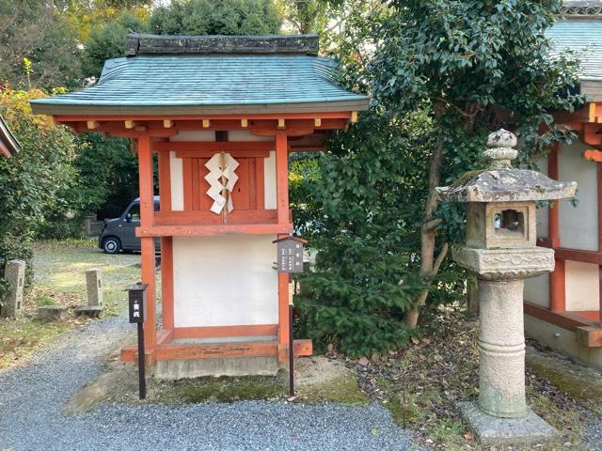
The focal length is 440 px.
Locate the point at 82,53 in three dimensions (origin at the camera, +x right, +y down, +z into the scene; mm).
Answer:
(-9789, -7726, 19578)

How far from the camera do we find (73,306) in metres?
8.40

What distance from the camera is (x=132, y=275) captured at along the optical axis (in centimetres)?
1147

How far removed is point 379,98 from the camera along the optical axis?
5.11 metres

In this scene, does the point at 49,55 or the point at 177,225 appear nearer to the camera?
the point at 177,225

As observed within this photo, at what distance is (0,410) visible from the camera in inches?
172

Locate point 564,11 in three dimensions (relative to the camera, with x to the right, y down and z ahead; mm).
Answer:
(4043, -3279, 6703)

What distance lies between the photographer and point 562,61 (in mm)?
4535

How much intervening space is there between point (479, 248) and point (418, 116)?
268cm

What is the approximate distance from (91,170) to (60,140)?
37.4 feet

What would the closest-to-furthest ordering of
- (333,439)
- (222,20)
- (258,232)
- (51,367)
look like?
(333,439) → (258,232) → (51,367) → (222,20)

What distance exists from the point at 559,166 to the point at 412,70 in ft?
8.35

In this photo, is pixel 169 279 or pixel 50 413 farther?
pixel 169 279

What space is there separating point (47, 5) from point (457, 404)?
2292cm

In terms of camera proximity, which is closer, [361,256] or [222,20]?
[361,256]

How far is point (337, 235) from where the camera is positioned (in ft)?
18.1

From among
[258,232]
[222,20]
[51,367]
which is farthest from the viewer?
[222,20]

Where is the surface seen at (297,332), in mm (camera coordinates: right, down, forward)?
(-42, 1368, 5605)

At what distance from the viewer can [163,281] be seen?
531cm

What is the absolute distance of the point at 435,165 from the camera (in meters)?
5.41

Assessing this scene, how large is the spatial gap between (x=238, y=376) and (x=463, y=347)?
3042 millimetres

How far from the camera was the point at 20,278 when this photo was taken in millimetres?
7547

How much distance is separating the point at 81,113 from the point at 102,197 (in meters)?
16.5
